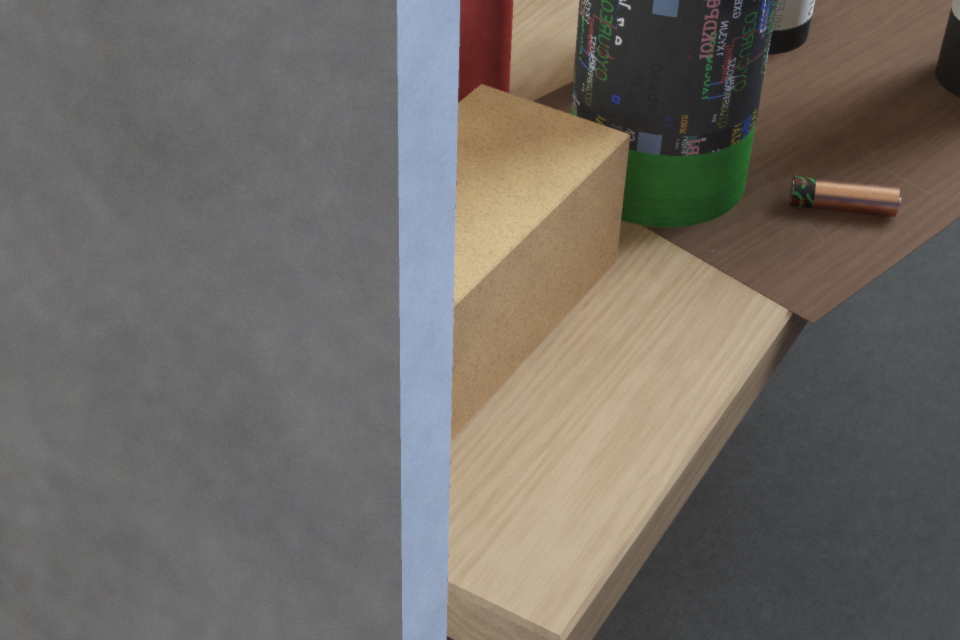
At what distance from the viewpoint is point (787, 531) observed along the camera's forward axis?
1558mm

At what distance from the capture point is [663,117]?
25.93 inches

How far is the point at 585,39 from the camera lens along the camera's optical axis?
0.666 meters

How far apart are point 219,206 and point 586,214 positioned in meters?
0.342

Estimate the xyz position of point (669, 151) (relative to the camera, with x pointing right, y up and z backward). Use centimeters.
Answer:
(8.6, 7.6, -66.9)

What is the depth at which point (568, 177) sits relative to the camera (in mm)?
604

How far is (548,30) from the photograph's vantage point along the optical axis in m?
0.843

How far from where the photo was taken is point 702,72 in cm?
64.4

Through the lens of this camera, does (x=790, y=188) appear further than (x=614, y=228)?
Yes

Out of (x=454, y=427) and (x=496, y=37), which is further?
(x=496, y=37)

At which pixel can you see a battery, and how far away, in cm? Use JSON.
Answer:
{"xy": [844, 196], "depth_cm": 70.1}

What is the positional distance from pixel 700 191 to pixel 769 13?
8.7 cm

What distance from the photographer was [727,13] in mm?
629

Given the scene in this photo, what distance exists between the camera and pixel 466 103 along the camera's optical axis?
646 mm

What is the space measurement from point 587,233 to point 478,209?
0.065 meters

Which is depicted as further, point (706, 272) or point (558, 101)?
point (558, 101)

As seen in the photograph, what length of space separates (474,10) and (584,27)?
0.249ft

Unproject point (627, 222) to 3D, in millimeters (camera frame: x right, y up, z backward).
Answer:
(70, 46, -699)
